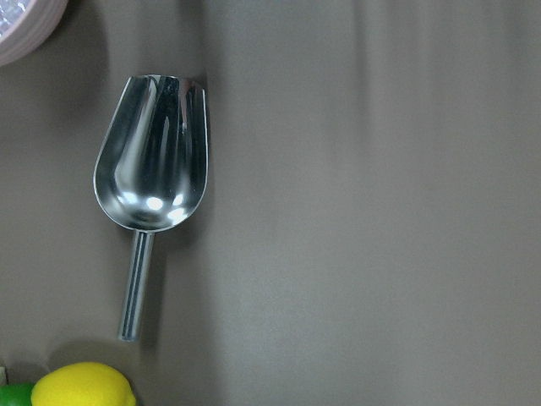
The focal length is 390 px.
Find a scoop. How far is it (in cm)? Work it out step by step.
Position in the image: (153, 158)
Opposite edges: (94, 186), (183, 220)
Size in the image = sqrt((183 - 94)**2 + (220 - 186)**2) = 95 px
Physical size ~ 8.1 cm
Depth = focal length * physical size / size in the image = 390 * 8.1 / 95 = 33.3 cm
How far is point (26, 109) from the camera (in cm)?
37.3
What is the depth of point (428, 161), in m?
0.38
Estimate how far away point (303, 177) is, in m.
0.38
